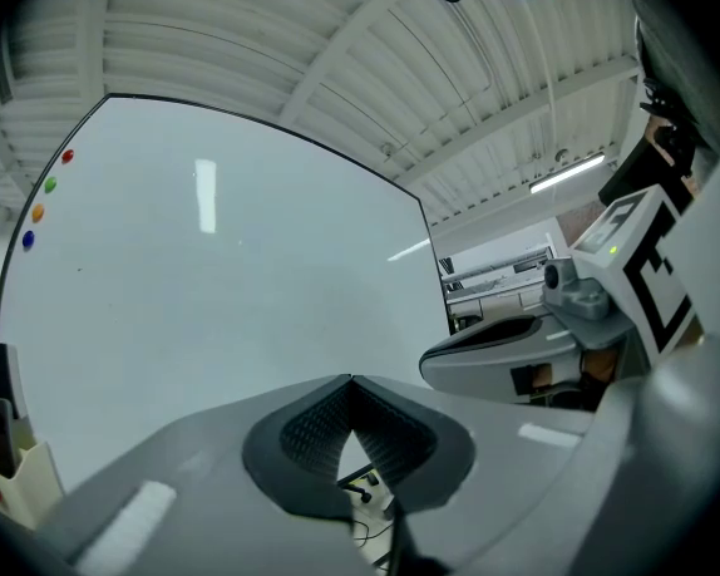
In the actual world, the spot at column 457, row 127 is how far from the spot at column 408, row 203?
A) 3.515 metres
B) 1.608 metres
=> B
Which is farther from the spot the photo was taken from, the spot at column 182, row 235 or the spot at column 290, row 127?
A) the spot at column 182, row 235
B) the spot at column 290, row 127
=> B
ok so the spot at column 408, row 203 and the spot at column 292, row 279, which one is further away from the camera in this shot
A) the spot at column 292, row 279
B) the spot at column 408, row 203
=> B
